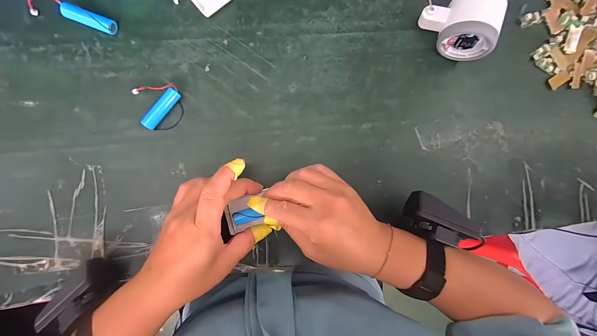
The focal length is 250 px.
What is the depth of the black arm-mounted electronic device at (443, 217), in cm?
25.7
